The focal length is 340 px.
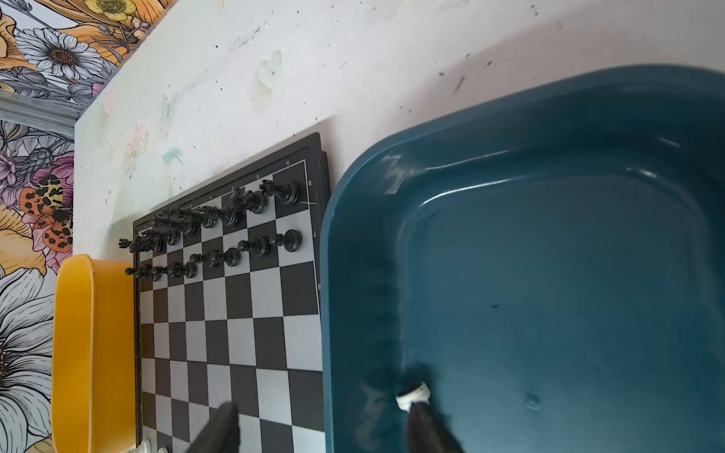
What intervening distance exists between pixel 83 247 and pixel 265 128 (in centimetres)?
51.2

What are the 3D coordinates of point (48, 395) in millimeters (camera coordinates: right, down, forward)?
(-612, 307, 578)

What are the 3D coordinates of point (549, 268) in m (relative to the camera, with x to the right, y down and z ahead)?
(0.091, 0.020, 0.180)

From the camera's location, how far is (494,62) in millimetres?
204

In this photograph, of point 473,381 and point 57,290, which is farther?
point 57,290

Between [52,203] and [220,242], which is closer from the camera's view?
[220,242]

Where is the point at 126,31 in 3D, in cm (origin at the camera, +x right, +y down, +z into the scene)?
(-38.3, -29.6, 50.1)

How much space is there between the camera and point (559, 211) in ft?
0.587

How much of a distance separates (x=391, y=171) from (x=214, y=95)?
0.275 m

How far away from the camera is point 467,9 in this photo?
0.703 feet

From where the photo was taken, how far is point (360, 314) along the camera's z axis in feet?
0.624

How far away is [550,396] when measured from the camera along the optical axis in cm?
17.6

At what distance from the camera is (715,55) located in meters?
0.159

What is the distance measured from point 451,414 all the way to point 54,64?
0.780 m

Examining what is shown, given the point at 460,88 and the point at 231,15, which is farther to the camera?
the point at 231,15

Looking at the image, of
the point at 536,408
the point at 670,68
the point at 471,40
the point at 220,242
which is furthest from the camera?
the point at 220,242

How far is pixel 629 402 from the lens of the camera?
16.1cm

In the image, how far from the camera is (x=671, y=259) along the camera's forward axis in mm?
157

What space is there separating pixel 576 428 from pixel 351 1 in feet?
0.951

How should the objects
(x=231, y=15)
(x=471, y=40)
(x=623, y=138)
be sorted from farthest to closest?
1. (x=231, y=15)
2. (x=471, y=40)
3. (x=623, y=138)

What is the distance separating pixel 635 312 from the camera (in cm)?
16.3

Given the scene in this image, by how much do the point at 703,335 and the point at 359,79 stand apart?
22.3 cm

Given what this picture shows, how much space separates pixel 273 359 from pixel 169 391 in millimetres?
172
